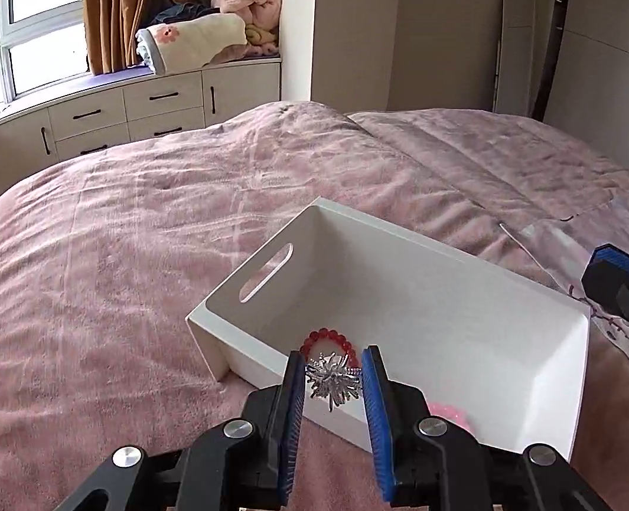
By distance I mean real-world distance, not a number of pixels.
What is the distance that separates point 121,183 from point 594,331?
0.724 m

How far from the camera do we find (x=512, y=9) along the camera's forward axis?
1.507 meters

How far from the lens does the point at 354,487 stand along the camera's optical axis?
24.1 cm

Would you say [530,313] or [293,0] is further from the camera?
[293,0]

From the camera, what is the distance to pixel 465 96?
1766 mm

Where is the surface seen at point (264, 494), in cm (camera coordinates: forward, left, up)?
(6.4, 1.1, -5.0)

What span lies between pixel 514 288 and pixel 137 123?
159.1 cm

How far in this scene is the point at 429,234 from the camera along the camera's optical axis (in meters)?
0.432

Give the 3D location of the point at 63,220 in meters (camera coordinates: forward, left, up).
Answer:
(0.473, 0.397, 0.058)

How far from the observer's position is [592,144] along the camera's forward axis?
173.2cm

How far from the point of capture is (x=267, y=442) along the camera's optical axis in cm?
7.6

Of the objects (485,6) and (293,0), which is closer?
(293,0)

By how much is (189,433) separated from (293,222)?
214 mm

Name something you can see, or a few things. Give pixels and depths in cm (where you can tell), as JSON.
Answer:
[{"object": "pink bed", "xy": [117, 241], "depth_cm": 44.0}, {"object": "red bead bracelet", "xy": [327, 335]}, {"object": "white box", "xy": [442, 300], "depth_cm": 33.4}, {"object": "spiky silver ornament", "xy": [333, 382], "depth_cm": 12.3}]

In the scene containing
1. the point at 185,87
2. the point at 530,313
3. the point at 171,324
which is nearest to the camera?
the point at 530,313

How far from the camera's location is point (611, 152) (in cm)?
161.0

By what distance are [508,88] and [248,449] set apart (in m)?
2.353

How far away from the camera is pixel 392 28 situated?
1.288m
